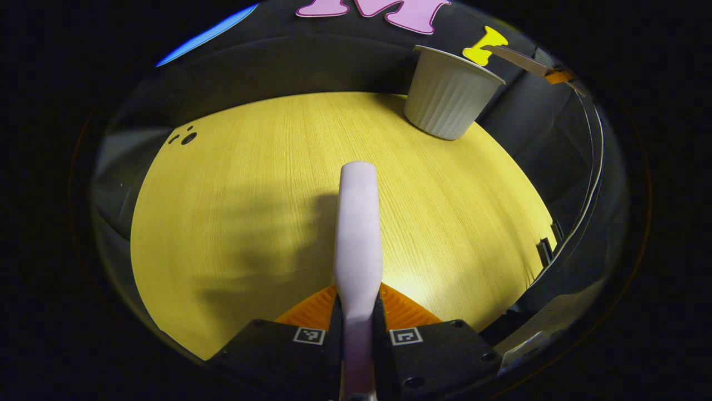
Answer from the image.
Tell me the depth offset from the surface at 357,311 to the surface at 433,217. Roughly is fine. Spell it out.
seven inches
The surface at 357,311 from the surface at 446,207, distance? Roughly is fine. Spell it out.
ten inches
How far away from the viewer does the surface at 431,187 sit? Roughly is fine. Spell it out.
twelve inches
